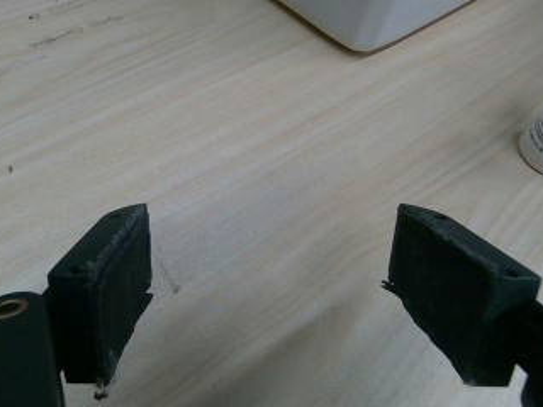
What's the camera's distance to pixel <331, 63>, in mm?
203 mm

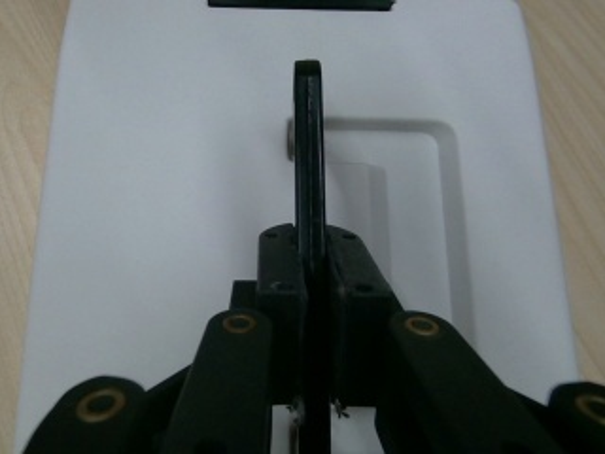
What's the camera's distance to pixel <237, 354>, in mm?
65 mm

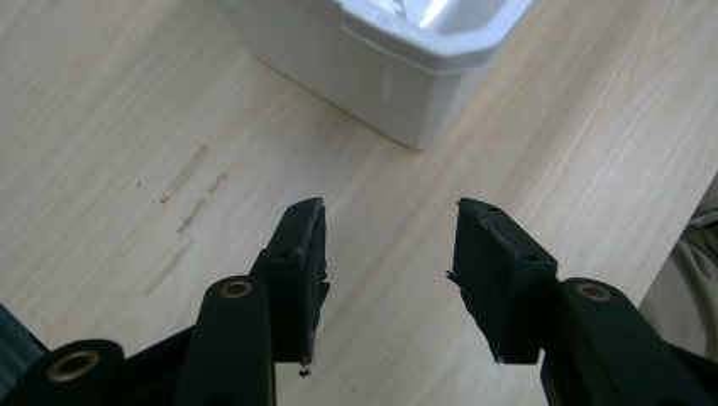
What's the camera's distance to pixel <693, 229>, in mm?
350 mm

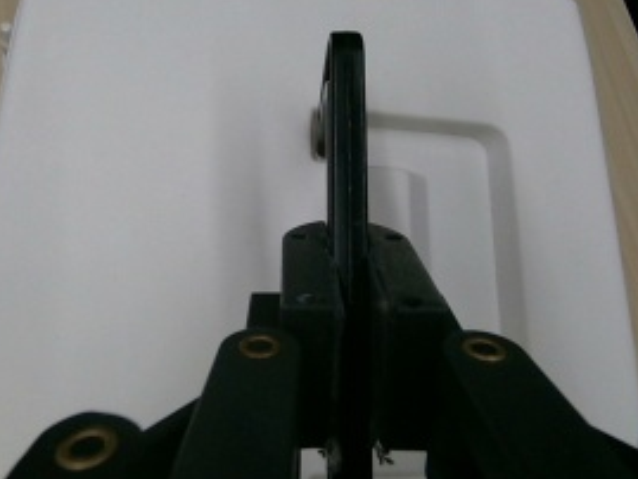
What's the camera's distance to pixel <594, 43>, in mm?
497 mm

